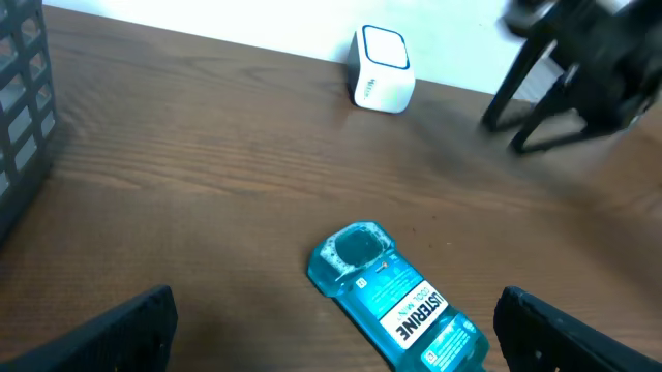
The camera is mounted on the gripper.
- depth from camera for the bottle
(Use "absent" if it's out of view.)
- about 9.3in
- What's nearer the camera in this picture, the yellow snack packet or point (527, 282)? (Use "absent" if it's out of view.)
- absent
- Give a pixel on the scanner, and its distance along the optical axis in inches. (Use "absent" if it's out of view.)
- (382, 84), 18.8in
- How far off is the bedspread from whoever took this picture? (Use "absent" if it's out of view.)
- absent
